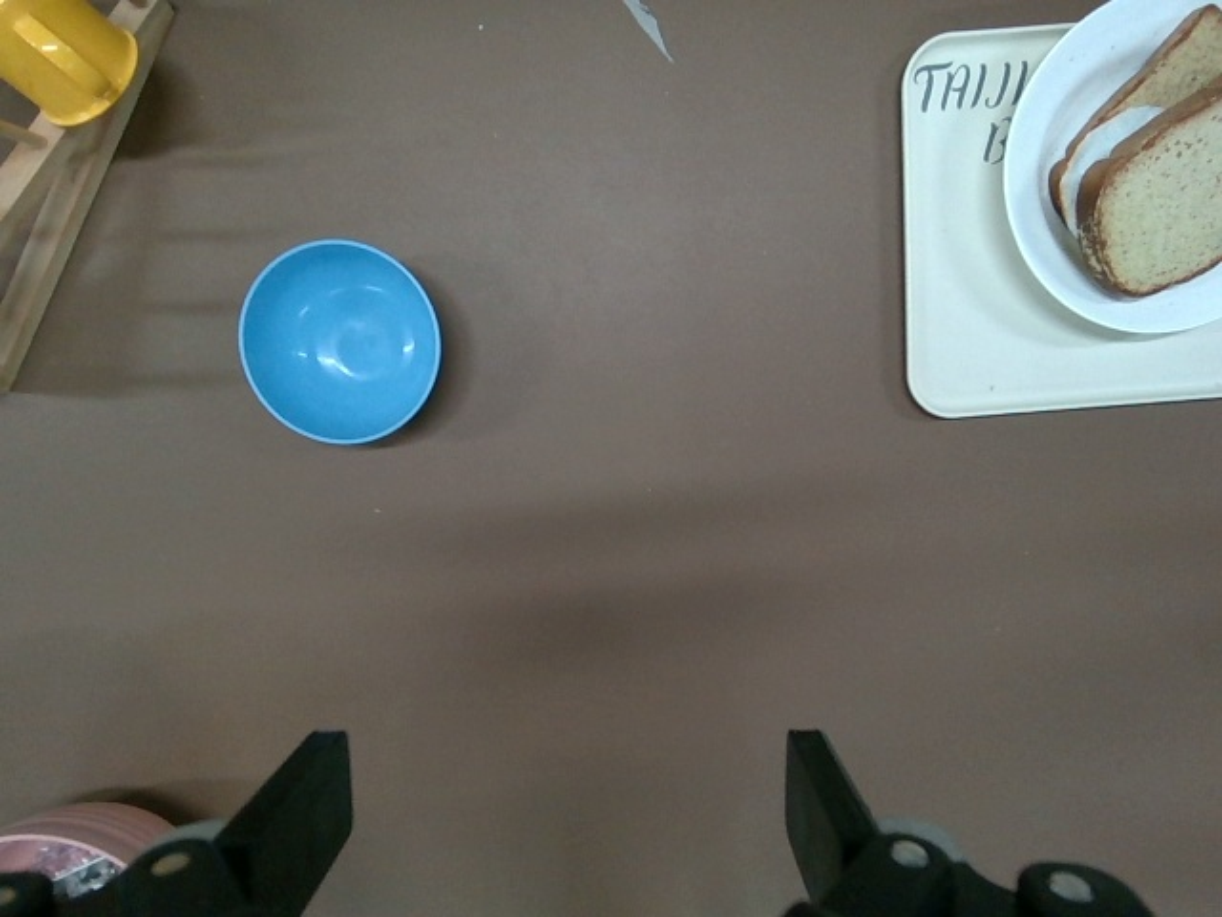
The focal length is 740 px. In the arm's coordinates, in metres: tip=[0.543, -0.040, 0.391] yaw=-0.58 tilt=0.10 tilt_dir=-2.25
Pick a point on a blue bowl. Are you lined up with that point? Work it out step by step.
Blue bowl: at (337, 325)
Where the gripper would land: (608, 452)
Gap right in the picture: about -0.191 m
Gap up in the picture: about 0.097 m
Picture right, in the arm's axes = (cos(yaw), sin(yaw)) = (cos(-0.58), sin(-0.58)) = (0.836, -0.548)
Picture up, in the arm's axes = (-sin(yaw), cos(yaw)) = (0.548, 0.836)
Move = gap right * picture right + gap up * picture up = -0.191 * (0.836, -0.548) + 0.097 * (0.548, 0.836) = (-0.107, 0.186) m
New position = tip + move = (0.543, -0.040) + (-0.107, 0.186) = (0.436, 0.146) m
Length of the move = sqrt((-0.107)^2 + 0.186^2) = 0.215 m
Lined up (within 0.02 m)? 0.215 >= 0.02, so no
